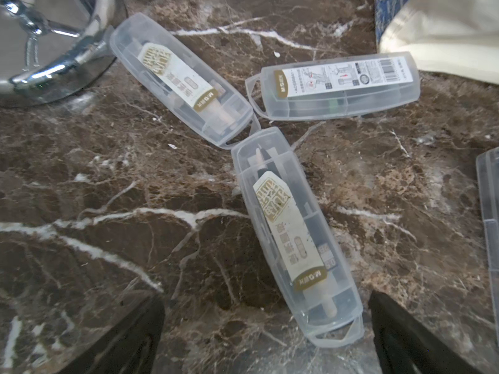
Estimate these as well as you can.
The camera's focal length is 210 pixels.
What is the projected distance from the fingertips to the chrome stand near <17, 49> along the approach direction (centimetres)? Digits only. 12.5
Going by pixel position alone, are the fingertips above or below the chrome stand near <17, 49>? below
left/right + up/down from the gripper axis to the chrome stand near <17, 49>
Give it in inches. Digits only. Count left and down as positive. (7.5, -4.1)
